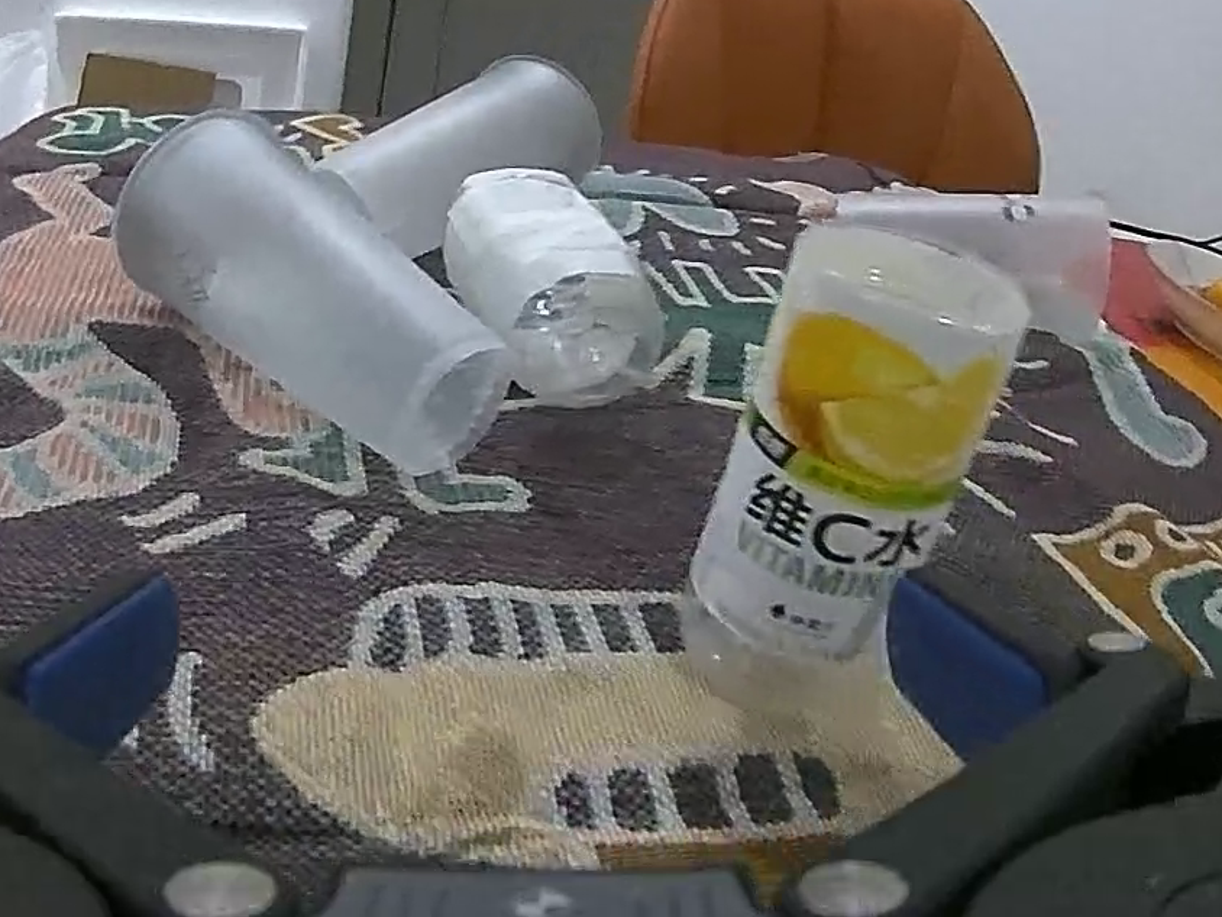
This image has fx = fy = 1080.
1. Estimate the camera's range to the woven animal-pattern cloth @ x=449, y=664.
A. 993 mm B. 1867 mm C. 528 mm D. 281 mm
D.
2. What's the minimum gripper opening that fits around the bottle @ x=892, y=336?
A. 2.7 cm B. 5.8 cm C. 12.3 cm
B.
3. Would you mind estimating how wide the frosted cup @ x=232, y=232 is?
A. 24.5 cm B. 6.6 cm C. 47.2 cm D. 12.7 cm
B.
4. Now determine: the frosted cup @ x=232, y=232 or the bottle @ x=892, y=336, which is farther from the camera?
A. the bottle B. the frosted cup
B.
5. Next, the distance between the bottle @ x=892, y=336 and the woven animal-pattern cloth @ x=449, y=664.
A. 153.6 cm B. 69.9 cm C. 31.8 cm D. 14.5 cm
D.
